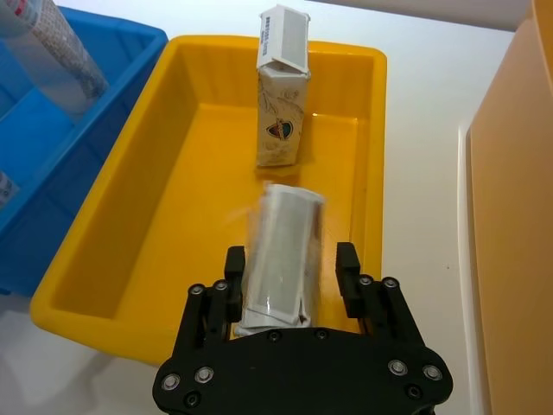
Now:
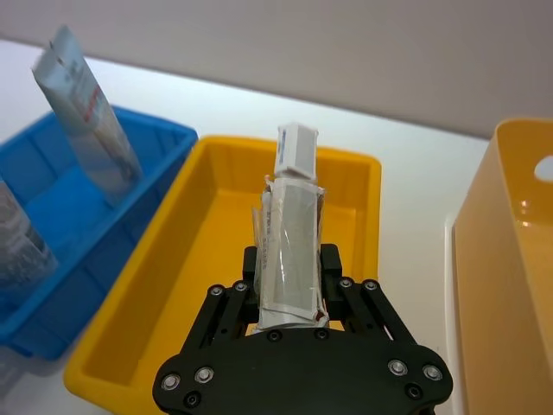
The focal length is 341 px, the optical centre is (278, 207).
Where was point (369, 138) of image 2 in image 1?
[372, 36]
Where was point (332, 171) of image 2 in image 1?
[328, 69]
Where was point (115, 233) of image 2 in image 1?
[80, 156]
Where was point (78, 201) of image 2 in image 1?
[42, 125]
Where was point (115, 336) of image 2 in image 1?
[88, 267]
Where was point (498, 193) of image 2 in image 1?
[534, 77]
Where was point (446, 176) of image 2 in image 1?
[461, 76]
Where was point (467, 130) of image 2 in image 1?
[488, 20]
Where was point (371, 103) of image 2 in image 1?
out of view
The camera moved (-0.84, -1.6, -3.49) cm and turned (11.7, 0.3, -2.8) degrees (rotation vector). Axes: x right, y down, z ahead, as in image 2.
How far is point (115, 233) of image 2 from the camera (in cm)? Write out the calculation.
Match in image 1: (80, 156)
Lens distortion: small
Corrected for the turn = (80, 156) rotated by (-11.7, -0.3, 2.8) degrees = (81, 216)
Disparity in x = 81 - 115 = -34 px
Pixels from centre = 81 - 278 = -197 px
Depth = (focal length × move right - pixels from centre × move ahead) / disparity = (341 × (-0.84) - (-197) × (-3.49)) / (-34) = (-286.44 - 687.53) / (-34) = -973.97 / (-34) = 28.6 cm
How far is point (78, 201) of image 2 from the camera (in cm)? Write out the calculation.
Match in image 1: (42, 125)
Lens distortion: small
Corrected for the turn = (42, 125) rotated by (-11.7, -0.3, 2.8) degrees = (49, 185)
Disparity in x = 49 - 78 = -29 px
Pixels from centre = 49 - 278 = -229 px
Depth = (focal length × move right - pixels from centre × move ahead) / disparity = (341 × (-0.84) - (-229) × (-3.49)) / (-29) = (-286.44 - 799.21) / (-29) = -1085.65 / (-29) = 37.4 cm
